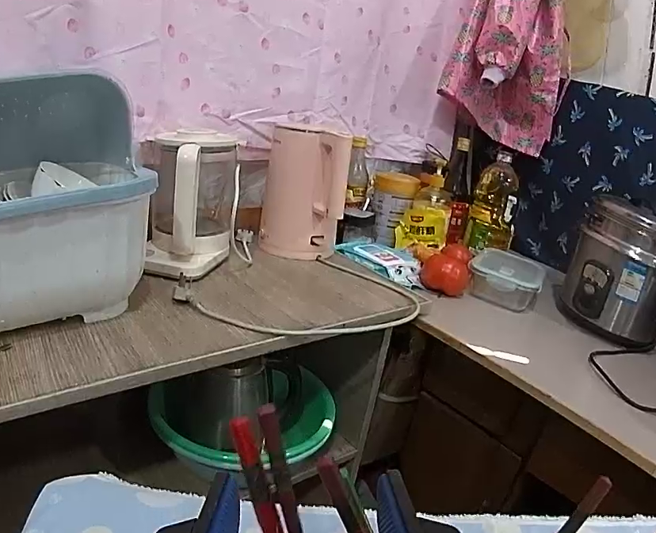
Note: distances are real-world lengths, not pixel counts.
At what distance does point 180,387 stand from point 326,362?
0.295 meters

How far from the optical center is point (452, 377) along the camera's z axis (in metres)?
0.921

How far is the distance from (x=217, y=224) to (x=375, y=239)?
40.6 cm

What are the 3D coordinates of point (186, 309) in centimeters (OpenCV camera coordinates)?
(-19.6, 5.6, 65.8)

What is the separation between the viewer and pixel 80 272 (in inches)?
20.93

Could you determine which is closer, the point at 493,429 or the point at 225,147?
the point at 225,147

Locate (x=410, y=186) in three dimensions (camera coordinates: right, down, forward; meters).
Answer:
(0.180, -0.178, 1.051)

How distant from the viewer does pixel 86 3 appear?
0.621 meters

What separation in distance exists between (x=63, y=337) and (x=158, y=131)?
0.404 metres

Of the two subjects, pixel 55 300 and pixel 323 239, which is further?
pixel 323 239

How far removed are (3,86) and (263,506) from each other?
613mm

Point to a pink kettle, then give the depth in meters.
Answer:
(306, 192), 0.872 meters

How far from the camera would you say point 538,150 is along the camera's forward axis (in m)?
1.159

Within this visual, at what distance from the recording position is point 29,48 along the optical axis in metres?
0.608

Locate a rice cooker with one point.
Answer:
[623, 279]

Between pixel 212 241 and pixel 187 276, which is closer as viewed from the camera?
pixel 187 276

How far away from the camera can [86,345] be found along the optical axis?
531 millimetres

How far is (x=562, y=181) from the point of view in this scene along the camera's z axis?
1191mm

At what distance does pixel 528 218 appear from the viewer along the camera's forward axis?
51.89 inches
